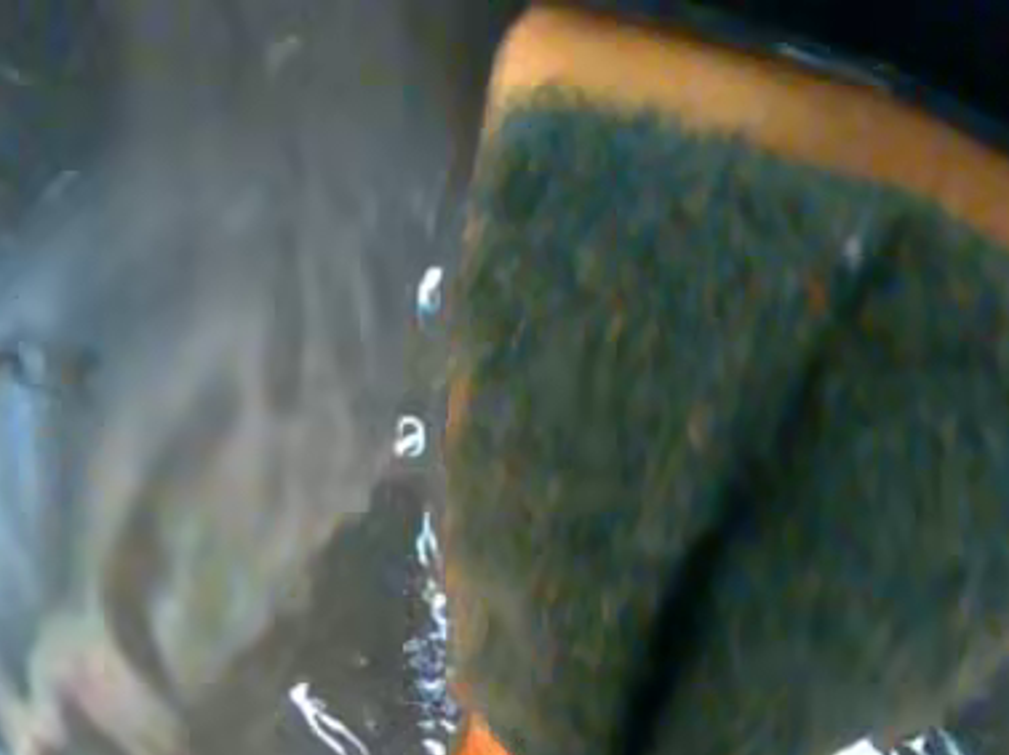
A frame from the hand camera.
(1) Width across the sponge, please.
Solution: roughly 6.0 cm
